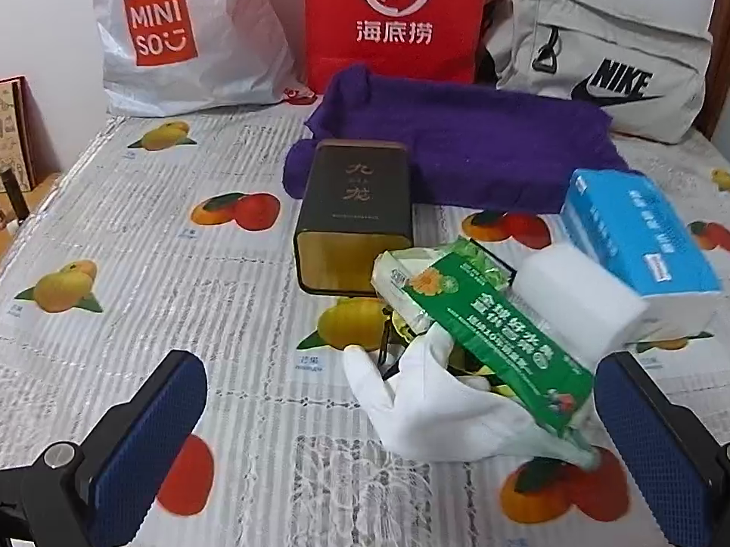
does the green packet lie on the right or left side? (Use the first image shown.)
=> Right
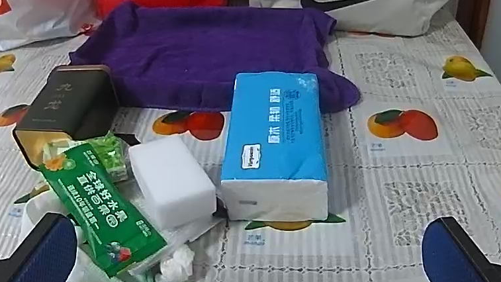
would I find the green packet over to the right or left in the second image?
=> Left
